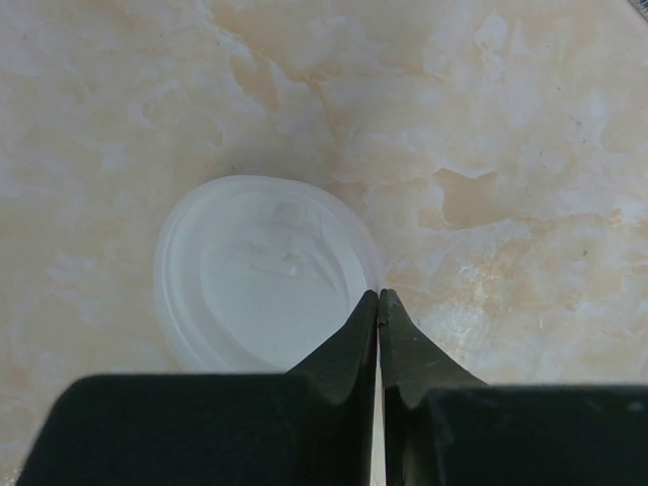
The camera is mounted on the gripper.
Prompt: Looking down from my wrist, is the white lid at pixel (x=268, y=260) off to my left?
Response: Yes

